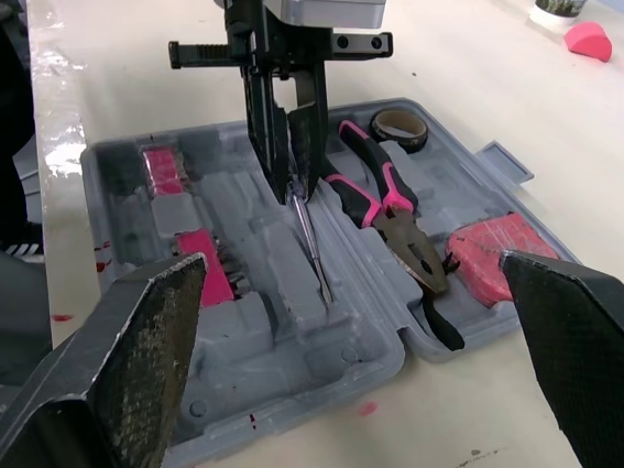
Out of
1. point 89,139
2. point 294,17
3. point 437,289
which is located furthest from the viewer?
point 89,139

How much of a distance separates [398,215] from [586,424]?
7.46 inches

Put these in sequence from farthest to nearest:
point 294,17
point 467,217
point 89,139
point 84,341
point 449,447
1. point 89,139
2. point 467,217
3. point 449,447
4. point 294,17
5. point 84,341

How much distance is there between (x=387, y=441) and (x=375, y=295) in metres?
0.066

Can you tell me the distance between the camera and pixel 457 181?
304 millimetres

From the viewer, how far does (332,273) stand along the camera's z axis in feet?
0.736

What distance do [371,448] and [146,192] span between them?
18.5 cm

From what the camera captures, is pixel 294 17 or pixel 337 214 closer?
pixel 294 17

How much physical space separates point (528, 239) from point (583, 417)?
196 millimetres

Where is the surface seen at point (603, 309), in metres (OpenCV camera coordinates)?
(0.046, 0.012, 0.067)

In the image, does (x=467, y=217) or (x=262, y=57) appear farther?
(x=467, y=217)

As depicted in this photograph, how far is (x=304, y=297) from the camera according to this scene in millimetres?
212

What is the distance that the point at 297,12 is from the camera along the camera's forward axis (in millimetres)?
154

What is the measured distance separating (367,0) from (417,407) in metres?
0.170

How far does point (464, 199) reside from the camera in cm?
29.0

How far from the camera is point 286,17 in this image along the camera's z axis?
0.157 m

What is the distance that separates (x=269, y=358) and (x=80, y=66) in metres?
0.327

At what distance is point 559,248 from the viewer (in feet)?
0.815

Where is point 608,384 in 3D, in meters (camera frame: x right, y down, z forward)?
(0.046, 0.024, 0.066)

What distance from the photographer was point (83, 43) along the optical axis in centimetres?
40.3

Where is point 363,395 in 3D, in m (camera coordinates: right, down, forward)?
(0.023, 0.074, 0.195)

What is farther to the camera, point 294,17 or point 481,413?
point 481,413

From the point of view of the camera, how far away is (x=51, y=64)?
37.3 cm
